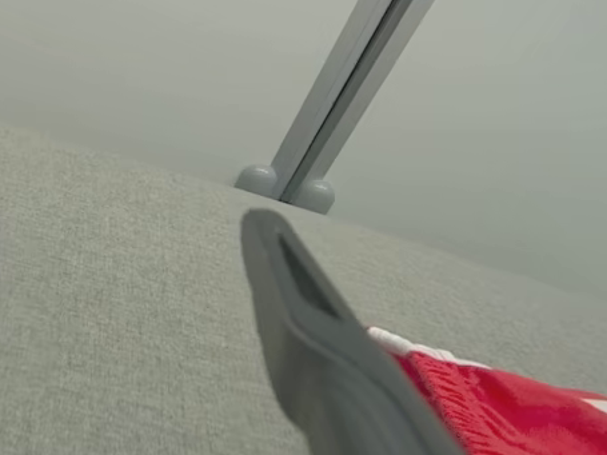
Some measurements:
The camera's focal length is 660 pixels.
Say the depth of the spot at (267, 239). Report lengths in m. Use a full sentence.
The spot at (267, 239) appears at a camera distance of 0.098 m.
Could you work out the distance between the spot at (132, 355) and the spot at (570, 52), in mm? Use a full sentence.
The direct distance between the spot at (132, 355) and the spot at (570, 52) works out to 604 mm.
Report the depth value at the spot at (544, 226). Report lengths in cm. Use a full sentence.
Measured from the camera, the spot at (544, 226) is 83.3 cm away.
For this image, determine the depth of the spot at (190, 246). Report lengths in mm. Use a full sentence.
The camera is separated from the spot at (190, 246) by 320 mm.
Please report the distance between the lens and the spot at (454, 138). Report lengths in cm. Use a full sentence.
The z-distance from the camera to the spot at (454, 138) is 74.7 cm.
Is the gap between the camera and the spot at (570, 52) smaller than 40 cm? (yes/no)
no
